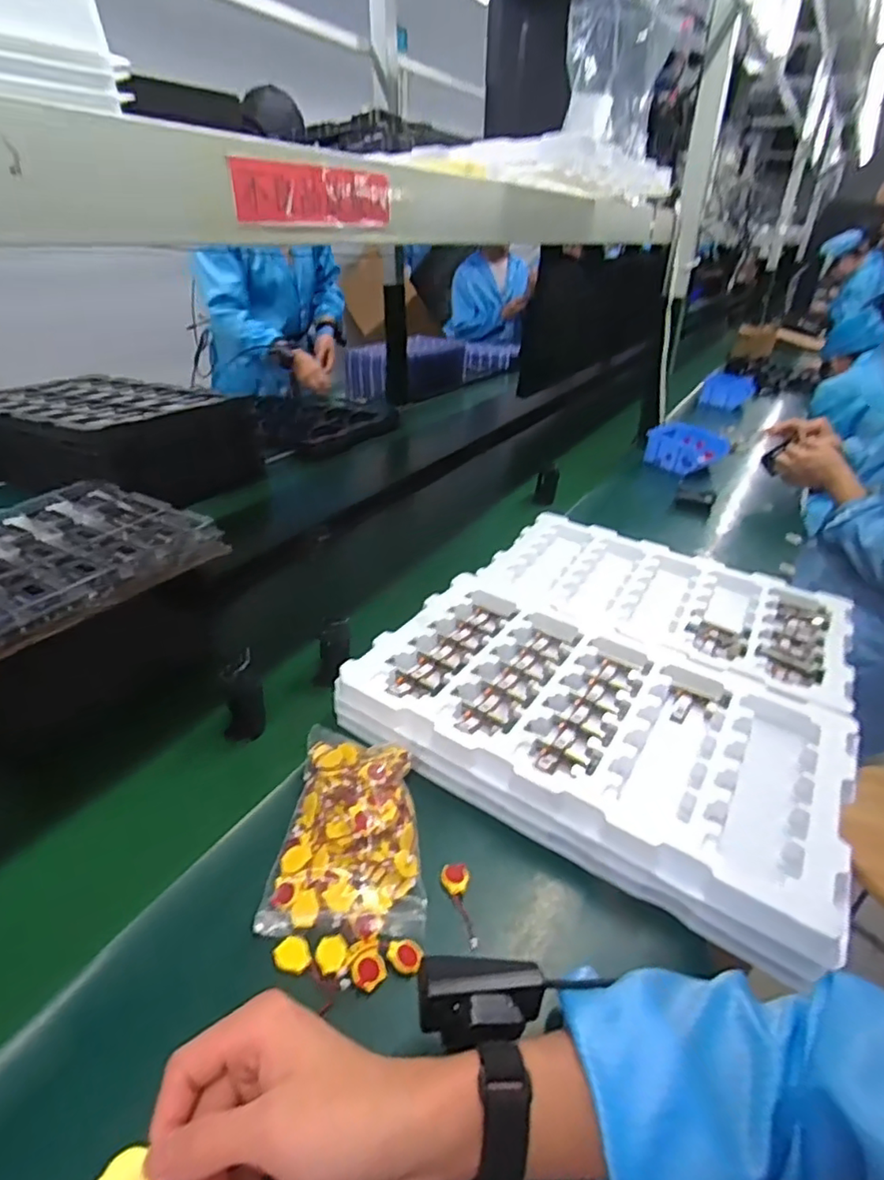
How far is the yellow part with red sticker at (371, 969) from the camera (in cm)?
38.9
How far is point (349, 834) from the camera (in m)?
0.45
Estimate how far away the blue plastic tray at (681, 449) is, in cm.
128.3
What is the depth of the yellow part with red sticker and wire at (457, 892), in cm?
43.4
